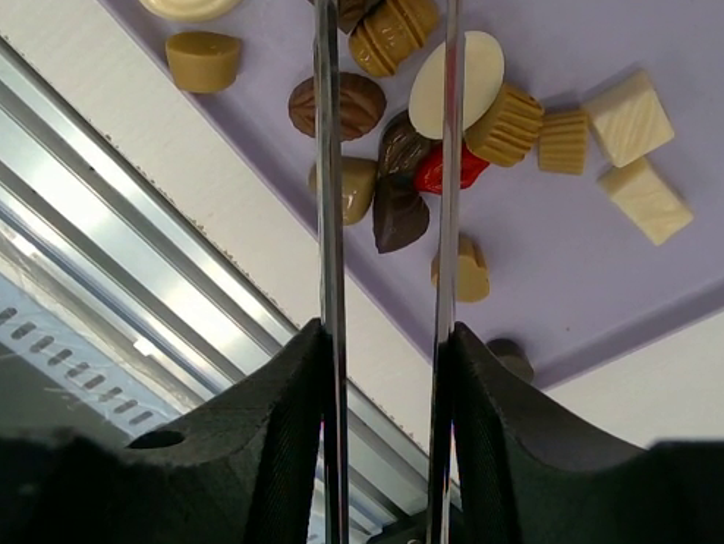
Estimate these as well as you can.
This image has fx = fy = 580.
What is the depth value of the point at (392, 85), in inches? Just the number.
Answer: 8.3
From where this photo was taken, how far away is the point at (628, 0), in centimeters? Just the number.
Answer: 19.0
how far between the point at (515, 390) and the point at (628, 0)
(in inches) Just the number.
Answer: 6.3
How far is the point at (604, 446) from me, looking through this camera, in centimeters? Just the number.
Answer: 7.1
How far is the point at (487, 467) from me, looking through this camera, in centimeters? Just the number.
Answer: 8.7
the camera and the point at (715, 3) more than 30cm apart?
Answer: no
